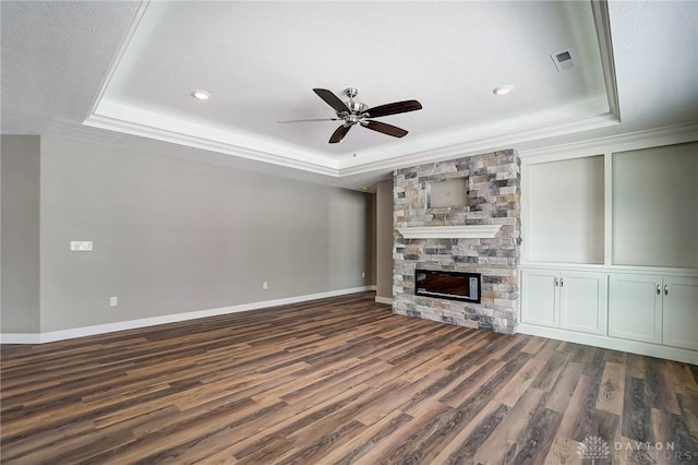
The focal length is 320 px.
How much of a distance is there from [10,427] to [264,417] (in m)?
1.68

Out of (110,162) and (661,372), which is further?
(110,162)

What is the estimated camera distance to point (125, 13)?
190 centimetres

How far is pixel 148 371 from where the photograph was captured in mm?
3072

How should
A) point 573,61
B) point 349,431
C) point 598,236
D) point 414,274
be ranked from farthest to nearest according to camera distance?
1. point 414,274
2. point 598,236
3. point 573,61
4. point 349,431

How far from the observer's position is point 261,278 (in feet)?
20.0

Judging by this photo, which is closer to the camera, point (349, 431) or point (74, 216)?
point (349, 431)

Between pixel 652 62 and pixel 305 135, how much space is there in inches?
149

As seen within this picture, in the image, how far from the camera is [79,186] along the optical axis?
4227 mm

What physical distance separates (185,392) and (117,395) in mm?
529

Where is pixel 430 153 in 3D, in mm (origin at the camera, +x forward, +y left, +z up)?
(4906, -1249, 1216)

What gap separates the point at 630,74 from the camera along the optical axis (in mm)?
2430

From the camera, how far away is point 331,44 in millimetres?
2564

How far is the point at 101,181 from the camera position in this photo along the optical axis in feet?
14.4

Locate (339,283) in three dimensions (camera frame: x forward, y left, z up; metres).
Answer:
(7.61, 0.22, -1.21)

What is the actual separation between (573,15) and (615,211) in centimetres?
277

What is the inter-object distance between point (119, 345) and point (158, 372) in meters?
1.22

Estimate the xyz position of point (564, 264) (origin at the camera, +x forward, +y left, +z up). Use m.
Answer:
(4.24, -2.86, -0.43)

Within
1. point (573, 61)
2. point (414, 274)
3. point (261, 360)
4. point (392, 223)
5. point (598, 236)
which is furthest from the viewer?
point (392, 223)

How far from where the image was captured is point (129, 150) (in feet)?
15.0

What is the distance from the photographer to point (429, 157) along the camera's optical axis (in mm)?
5004

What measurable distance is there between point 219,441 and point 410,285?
399 centimetres

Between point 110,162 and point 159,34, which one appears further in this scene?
point 110,162
